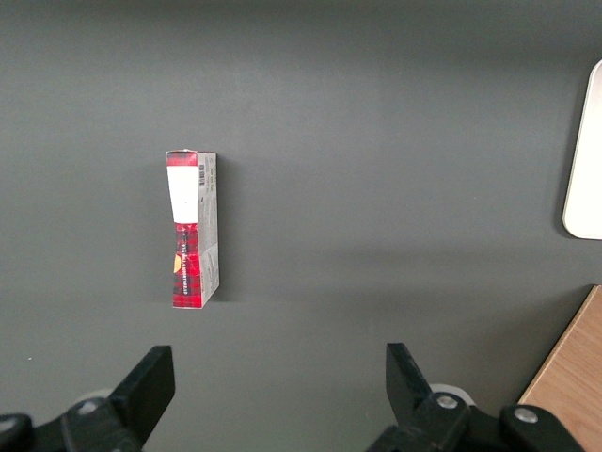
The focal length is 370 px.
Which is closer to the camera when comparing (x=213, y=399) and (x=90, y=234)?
(x=90, y=234)

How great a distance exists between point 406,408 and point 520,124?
0.530 metres

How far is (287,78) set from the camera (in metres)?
0.503

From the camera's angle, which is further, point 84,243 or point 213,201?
point 84,243

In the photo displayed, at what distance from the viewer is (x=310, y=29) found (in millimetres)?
491

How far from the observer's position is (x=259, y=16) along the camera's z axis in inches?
19.21

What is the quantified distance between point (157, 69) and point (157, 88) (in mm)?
26

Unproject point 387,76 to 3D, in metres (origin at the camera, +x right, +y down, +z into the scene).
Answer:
(0.115, -0.213, 0.501)

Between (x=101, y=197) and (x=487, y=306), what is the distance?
614 millimetres

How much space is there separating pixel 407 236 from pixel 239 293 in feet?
0.896

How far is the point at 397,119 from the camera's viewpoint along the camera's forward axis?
20.19 inches

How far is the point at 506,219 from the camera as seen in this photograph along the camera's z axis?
0.543 m

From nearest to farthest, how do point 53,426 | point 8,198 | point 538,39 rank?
point 53,426, point 538,39, point 8,198

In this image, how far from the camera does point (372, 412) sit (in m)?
0.617

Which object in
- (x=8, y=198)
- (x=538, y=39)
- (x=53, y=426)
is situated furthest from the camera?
(x=8, y=198)

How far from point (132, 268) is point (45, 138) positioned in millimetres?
222

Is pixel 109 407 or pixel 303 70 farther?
pixel 303 70

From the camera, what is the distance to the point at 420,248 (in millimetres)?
553

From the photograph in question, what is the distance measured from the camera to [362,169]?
20.85 inches

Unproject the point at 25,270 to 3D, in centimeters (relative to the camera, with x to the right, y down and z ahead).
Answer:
(-43.1, 6.2, 56.2)

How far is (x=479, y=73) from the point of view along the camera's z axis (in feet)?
1.637

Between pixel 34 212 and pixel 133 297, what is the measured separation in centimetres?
19.1

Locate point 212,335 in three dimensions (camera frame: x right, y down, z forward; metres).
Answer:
(-0.147, 0.168, 0.585)
